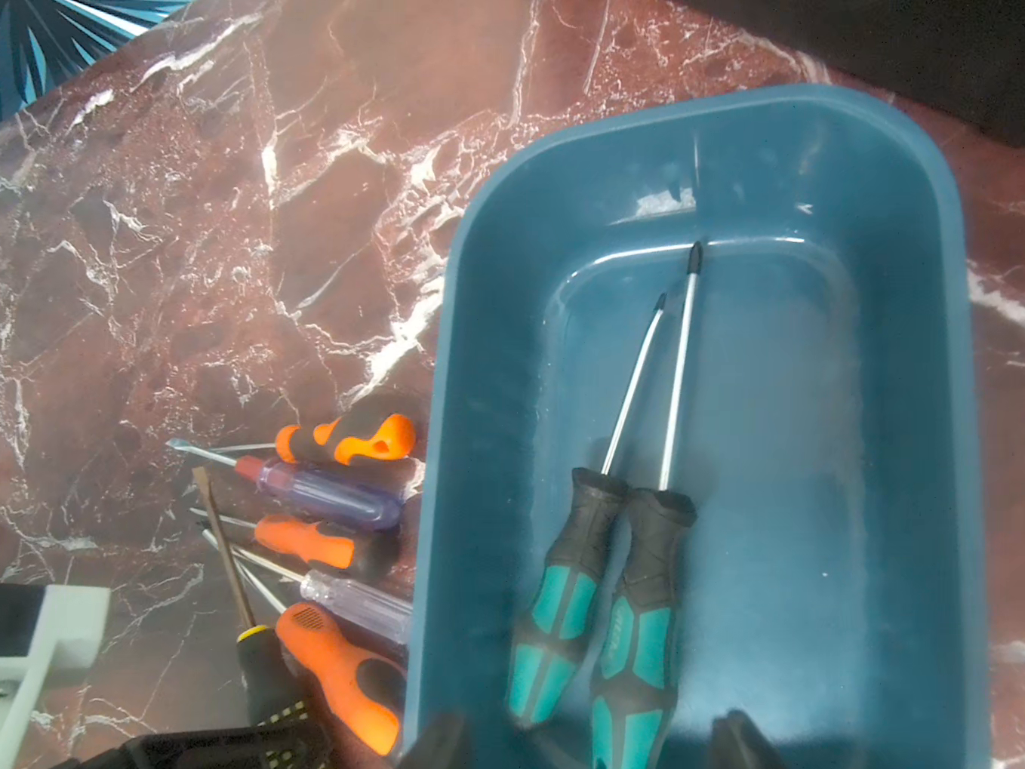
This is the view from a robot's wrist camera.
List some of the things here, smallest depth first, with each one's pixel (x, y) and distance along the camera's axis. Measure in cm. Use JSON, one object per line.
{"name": "teal and black screwdriver", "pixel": [551, 637], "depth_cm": 19.4}
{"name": "orange screwdriver", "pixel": [363, 689], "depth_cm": 22.4}
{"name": "orange screwdriver", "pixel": [364, 556], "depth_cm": 24.0}
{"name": "clear handle screwdriver", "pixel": [378, 611], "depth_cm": 24.1}
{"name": "orange screwdriver", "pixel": [354, 435], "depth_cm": 25.2}
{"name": "purple screwdriver", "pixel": [320, 493], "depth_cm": 25.9}

